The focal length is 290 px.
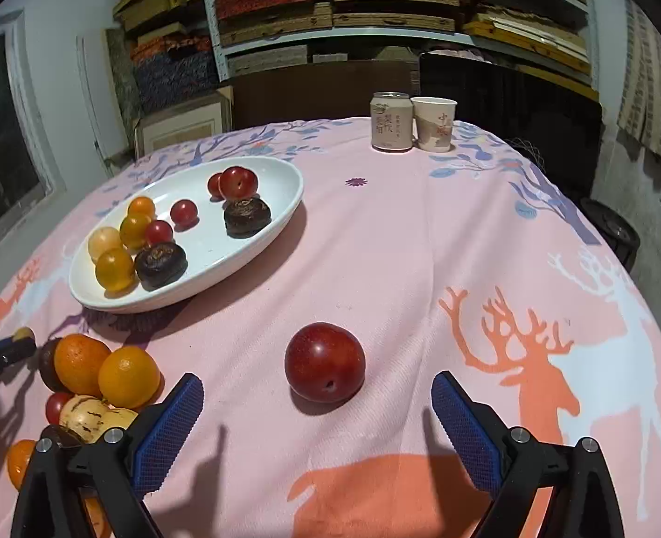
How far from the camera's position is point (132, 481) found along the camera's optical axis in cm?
4.4

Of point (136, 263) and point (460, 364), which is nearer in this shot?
point (460, 364)

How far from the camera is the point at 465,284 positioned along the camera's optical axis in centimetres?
17.0

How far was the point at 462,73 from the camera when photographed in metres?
2.057

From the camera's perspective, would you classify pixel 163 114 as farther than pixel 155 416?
Yes

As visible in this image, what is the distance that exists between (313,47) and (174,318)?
1389mm

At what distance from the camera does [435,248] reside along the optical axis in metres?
0.218

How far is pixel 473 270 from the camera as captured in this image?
0.591ft

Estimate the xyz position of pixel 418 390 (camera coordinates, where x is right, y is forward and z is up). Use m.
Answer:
(0.045, 0.129, -0.060)

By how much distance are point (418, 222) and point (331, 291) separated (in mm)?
113

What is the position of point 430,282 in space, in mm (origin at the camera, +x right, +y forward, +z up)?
(69, 189, -8)

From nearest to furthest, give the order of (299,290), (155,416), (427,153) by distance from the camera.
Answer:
(155,416), (299,290), (427,153)

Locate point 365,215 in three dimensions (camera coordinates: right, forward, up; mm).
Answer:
(33, 266, 50)

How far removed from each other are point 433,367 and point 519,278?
11.5 cm

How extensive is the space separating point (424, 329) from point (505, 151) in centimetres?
42.2

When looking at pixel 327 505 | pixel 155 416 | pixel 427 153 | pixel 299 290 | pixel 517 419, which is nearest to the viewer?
pixel 155 416

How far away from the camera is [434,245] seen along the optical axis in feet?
0.723

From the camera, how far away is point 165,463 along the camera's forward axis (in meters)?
0.063

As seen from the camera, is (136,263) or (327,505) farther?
(136,263)

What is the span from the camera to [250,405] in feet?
0.443

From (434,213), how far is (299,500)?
0.825ft

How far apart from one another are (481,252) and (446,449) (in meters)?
0.141

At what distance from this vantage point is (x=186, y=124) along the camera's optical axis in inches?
47.36
